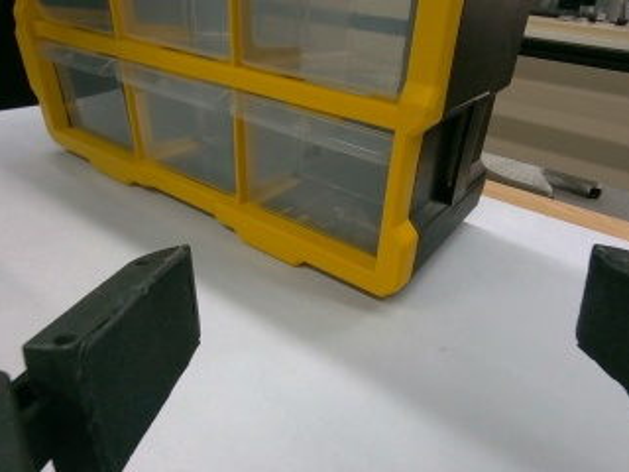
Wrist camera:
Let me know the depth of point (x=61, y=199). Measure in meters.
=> about 0.36 m
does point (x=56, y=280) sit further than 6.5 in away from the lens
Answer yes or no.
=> yes
